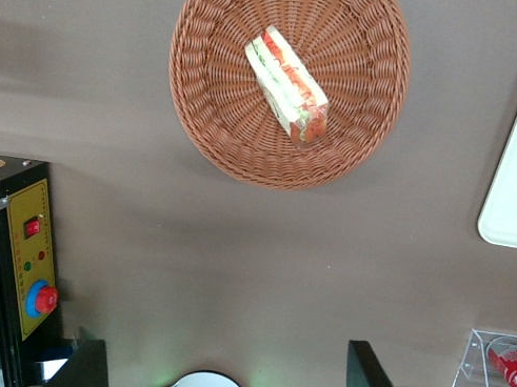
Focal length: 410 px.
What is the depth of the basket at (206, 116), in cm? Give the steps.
Actual size ~ 29.2 cm
Edge pixels: (170, 73), (409, 73)
Apparent size = 409 - 170 = 239 px
Depth = focal length * actual size / apparent size = 410 * 29.2 / 239 = 50.1 cm
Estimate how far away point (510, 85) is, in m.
0.533
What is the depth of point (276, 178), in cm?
55.0
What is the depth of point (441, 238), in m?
0.615
